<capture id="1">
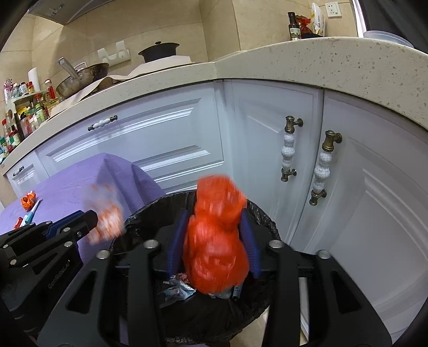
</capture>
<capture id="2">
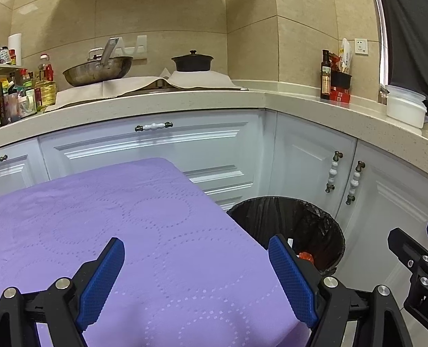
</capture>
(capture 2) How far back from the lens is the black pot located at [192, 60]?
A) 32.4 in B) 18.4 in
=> A
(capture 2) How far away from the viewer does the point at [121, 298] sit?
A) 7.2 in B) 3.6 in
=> A
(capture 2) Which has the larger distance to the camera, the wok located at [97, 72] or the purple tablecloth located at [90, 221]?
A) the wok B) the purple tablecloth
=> A
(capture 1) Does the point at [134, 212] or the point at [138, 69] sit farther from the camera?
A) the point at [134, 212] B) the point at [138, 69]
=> B
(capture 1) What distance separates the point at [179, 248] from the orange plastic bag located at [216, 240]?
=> 0.9 in
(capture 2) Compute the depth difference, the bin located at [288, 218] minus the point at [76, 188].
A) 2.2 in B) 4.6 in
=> B
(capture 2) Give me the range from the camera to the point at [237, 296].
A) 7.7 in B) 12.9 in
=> A
